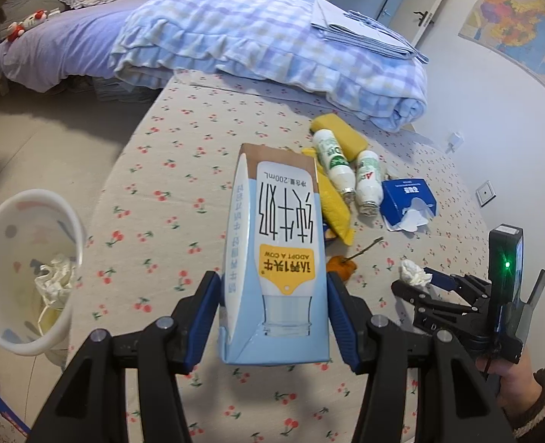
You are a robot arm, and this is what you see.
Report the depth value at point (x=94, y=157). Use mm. 555
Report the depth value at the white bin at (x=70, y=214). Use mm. 177
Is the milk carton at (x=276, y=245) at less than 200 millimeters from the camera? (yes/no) yes
